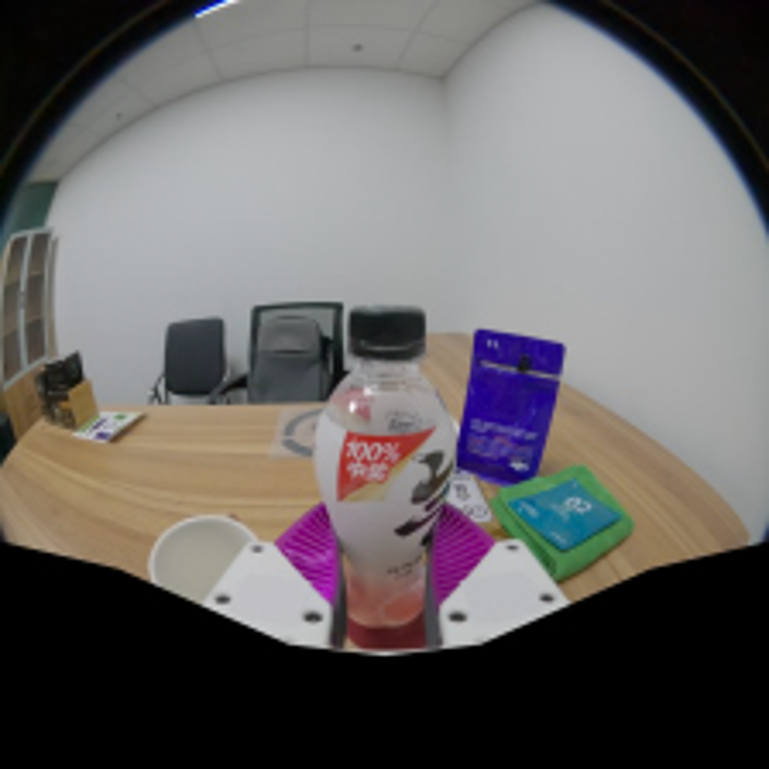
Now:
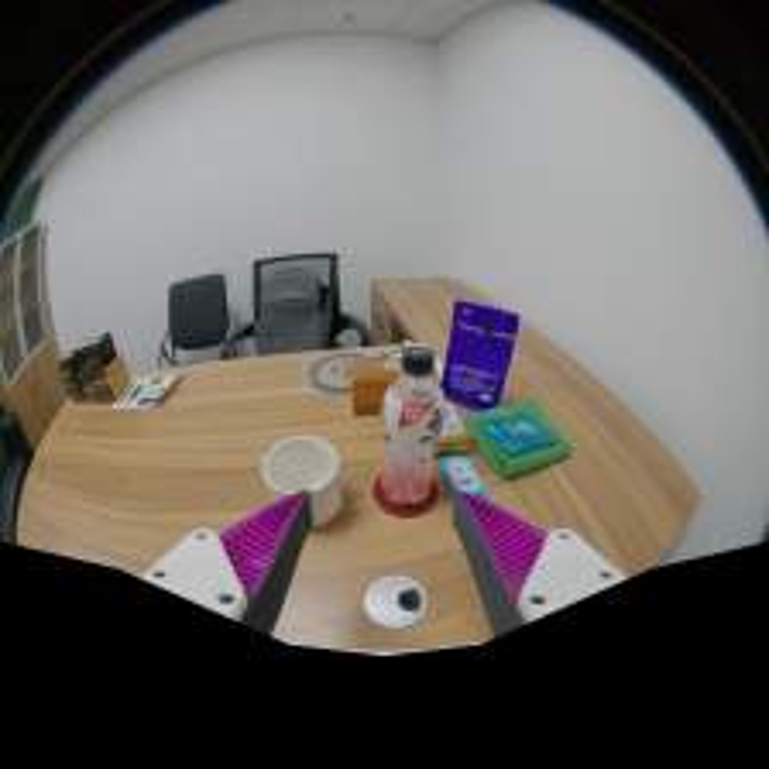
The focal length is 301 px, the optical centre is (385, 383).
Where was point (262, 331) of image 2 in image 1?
[255, 382]
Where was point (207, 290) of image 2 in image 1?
[204, 334]
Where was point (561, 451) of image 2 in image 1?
[623, 531]
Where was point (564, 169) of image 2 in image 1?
[585, 192]
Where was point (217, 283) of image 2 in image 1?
[215, 328]
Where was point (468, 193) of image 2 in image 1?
[483, 238]
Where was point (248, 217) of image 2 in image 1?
[253, 262]
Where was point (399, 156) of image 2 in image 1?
[411, 201]
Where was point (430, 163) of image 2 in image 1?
[443, 209]
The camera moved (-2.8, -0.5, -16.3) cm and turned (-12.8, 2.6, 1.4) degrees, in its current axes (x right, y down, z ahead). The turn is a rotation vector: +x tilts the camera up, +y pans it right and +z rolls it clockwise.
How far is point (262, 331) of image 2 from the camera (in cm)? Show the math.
Match in image 1: (255, 382)
Lens distortion: too large to triangulate
Depth ~ 121.5 cm
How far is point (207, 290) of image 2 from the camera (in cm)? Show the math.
Match in image 1: (204, 334)
Lens distortion: too large to triangulate
Depth ~ 132.4 cm
